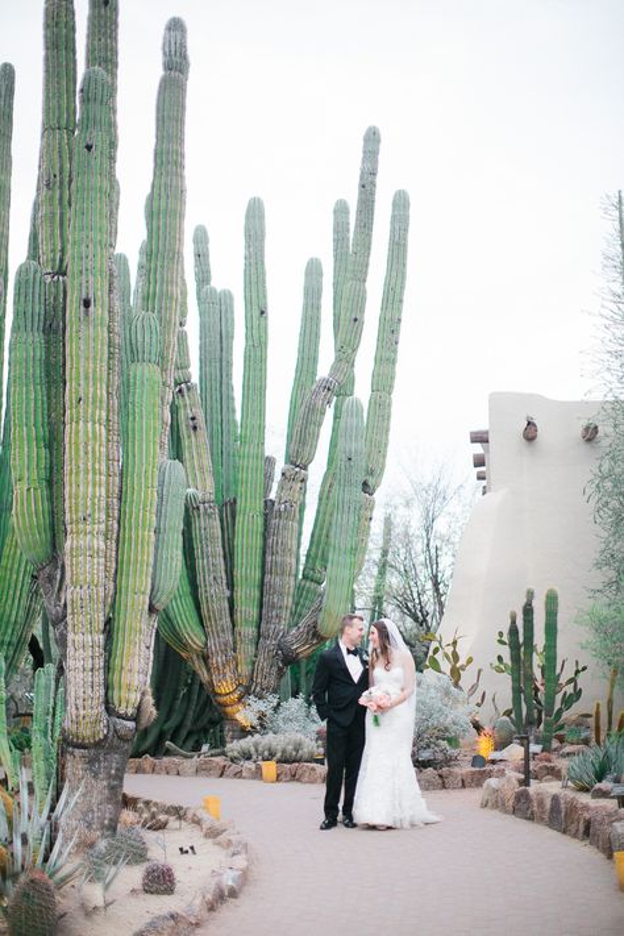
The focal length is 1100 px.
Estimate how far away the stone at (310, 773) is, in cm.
1078.9
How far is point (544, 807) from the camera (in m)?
7.729
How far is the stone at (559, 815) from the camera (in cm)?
739.1
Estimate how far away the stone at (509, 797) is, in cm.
839.8
